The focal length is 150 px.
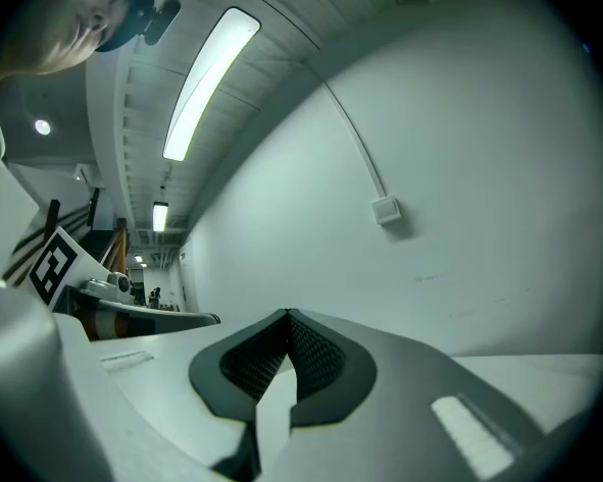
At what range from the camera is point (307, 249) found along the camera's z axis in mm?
762

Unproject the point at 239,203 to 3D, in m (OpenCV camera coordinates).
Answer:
(-0.529, -0.322, 1.230)

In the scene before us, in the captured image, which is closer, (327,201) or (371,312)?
(371,312)

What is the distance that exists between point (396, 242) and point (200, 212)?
2.544 m

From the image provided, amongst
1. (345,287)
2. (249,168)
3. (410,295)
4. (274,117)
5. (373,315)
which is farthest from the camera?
(249,168)

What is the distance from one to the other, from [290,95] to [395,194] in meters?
0.972

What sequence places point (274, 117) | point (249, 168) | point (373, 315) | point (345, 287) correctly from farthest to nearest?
point (249, 168), point (274, 117), point (345, 287), point (373, 315)

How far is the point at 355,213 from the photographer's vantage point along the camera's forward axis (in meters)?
0.597

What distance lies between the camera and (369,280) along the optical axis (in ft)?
1.852

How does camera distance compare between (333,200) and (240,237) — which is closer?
(333,200)

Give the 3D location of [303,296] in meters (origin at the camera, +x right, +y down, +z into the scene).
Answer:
(0.012, 0.290, 0.785)

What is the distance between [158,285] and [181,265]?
9.130 ft

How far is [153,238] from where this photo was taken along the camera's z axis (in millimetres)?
3152

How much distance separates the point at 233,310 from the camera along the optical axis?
53.84 inches

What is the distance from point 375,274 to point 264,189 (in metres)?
0.836

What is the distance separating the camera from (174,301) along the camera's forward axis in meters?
4.581

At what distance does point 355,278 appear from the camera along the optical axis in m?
0.603

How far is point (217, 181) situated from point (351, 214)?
5.463 ft

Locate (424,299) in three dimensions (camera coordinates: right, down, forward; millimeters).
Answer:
(422, 198, 434)

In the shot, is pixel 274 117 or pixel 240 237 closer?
pixel 274 117

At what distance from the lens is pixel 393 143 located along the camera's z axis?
476 mm

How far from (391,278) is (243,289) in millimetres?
1101

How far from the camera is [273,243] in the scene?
3.059 ft
